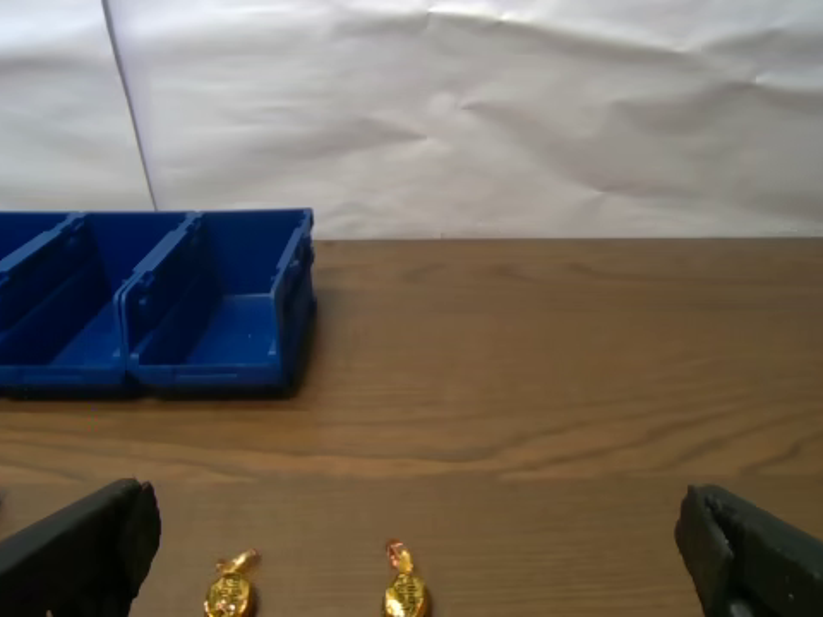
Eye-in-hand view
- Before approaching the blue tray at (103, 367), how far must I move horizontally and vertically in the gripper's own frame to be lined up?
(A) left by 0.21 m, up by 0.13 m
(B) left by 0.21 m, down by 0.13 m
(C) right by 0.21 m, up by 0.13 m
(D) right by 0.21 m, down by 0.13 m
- B
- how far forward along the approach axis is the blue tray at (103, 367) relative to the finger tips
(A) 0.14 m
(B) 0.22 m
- B
